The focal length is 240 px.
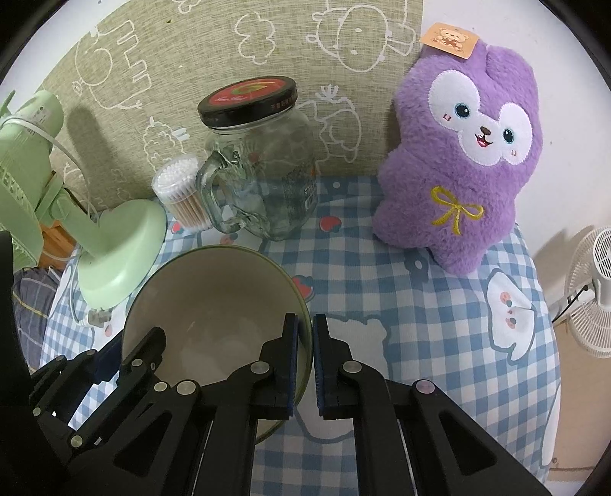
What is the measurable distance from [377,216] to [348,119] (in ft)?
0.342

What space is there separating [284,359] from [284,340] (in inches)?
0.48

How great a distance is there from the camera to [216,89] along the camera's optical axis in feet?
0.568

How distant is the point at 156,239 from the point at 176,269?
135mm

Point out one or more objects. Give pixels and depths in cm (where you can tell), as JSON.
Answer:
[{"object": "purple plush toy", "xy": [458, 153], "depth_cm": 12.3}, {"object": "bowl", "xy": [214, 290], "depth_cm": 15.6}, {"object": "white fan", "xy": [596, 290]}]

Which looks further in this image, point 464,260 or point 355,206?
point 355,206

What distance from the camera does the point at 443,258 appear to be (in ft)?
0.606

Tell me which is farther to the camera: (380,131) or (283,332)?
(380,131)

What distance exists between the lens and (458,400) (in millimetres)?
136

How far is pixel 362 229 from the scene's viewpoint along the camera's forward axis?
22.9cm

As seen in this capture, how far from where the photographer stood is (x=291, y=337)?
99 millimetres

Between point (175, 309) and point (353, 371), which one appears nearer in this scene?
point (353, 371)

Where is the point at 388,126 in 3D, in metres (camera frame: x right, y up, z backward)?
(0.088, 0.141, -0.204)

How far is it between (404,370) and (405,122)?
0.196 meters

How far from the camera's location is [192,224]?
241 millimetres

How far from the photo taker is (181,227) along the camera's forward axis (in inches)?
10.08

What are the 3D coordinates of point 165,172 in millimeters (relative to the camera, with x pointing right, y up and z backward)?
(-146, 95, -205)

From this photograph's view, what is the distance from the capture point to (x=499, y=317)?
162mm
